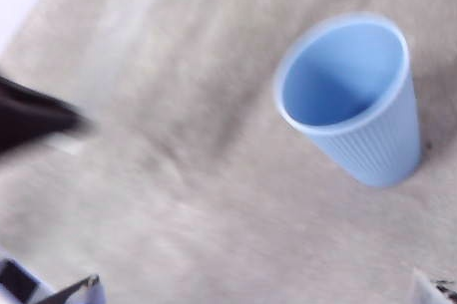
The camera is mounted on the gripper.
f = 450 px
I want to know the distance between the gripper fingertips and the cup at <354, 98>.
The cup at <354, 98> is 0.242 meters away.
